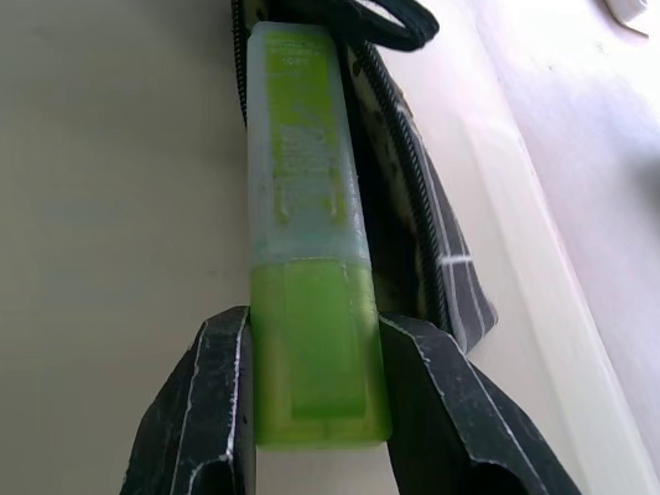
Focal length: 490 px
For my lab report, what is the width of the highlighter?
Maybe 0.024 meters.
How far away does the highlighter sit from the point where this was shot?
Looks like 0.099 meters.
